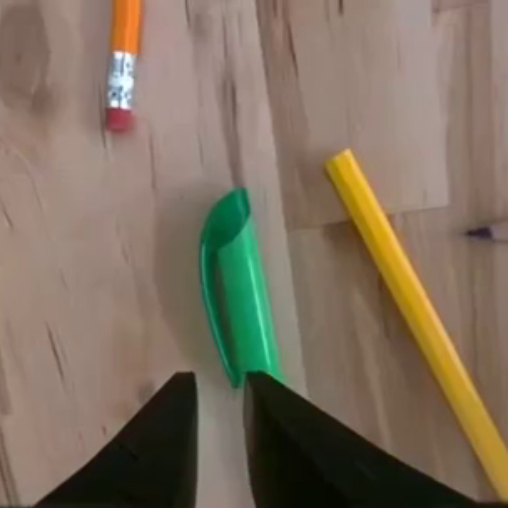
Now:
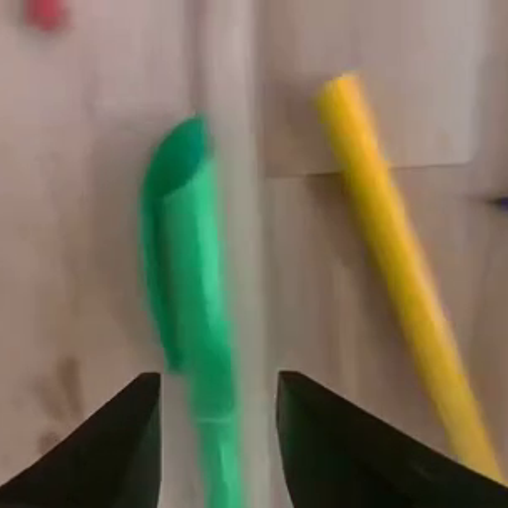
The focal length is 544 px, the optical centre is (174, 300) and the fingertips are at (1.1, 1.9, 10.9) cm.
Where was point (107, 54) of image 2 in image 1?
[165, 146]
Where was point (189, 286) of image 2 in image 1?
[242, 319]
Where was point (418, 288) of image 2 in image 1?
[422, 306]
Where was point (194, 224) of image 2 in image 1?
[243, 268]
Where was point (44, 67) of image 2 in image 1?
[117, 159]
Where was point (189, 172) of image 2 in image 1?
[236, 229]
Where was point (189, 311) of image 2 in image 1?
[243, 338]
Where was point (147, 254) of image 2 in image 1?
[207, 296]
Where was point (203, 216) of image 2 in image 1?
[249, 261]
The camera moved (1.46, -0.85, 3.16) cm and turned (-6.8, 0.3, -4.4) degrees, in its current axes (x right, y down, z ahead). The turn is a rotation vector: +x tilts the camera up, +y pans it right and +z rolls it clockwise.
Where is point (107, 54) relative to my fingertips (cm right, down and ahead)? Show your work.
In image 1: (165, 146)
Lens distortion: small
Corrected for the turn = (165, 146) rotated by (6.8, -0.3, 4.4) degrees = (177, 73)
Disparity in x = 177 - 107 = 70 px
Pixels from centre = 177 - 174 = 3 px
Depth = (focal length × move right - pixels from centre × move ahead) / disparity = (544 × 1.46 - 3 × 3.16) / 70 = (794.24 - 9.48) / 70 = 784.76 / 70 = 11.2 cm
Right of the camera = (x - centre x) × depth / focal length = (107 - 174) × 11.2 / 544 = -1.4 cm
Down from the camera = (y - centre y) × depth / focal length = (54 - 300) × 11.2 / 544 = -5.1 cm
Offset = (right, down, depth) - fingertips = (-1.4, -5.1, 11.2) - (1.1, 1.9, 10.9) = (-2.5, -7.0, 0.3) cm
If I closed now, would that point be between the fingertips? no
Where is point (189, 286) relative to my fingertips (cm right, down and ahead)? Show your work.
In image 1: (242, 319)
Lens distortion: small
Corrected for the turn = (242, 319) rotated by (6.8, -0.3, 4.4) degrees = (240, 259)
Disparity in x = 240 - 189 = 51 px
Pixels from centre = 240 - 174 = 66 px
Depth = (focal length × move right - pixels from centre × move ahead) / disparity = (544 × 1.46 - 66 × 3.16) / 51 = (794.24 - 208.56) / 51 = 585.68 / 51 = 11.5 cm
Right of the camera = (x - centre x) × depth / focal length = (189 - 174) × 11.5 / 544 = 0.3 cm
Down from the camera = (y - centre y) × depth / focal length = (286 - 300) × 11.5 / 544 = -0.3 cm
Offset = (right, down, depth) - fingertips = (0.3, -0.3, 11.5) - (1.1, 1.9, 10.9) = (-0.8, -2.2, 0.6) cm
If I closed now, would that point be between the fingertips? no
